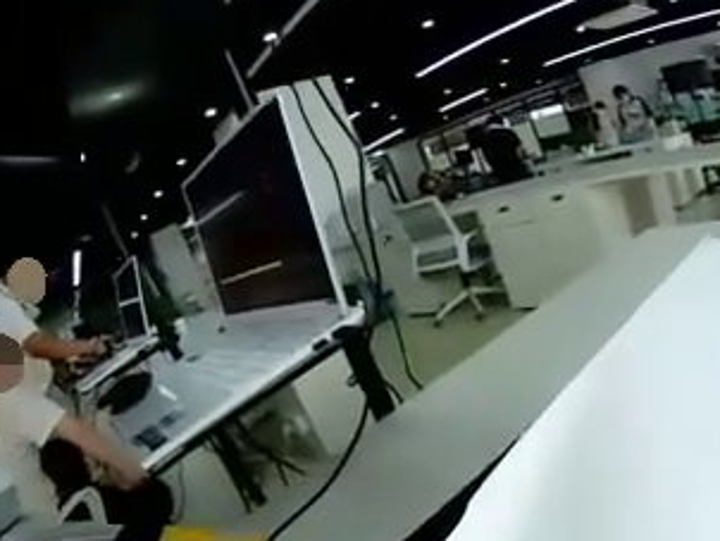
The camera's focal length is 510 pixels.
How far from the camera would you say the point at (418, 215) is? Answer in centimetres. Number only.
334.4

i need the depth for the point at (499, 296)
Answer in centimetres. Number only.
334.0

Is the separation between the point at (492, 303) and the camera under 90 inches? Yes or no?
No.

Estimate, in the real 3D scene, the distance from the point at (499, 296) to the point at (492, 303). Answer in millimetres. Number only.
70

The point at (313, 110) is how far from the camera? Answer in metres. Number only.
4.610

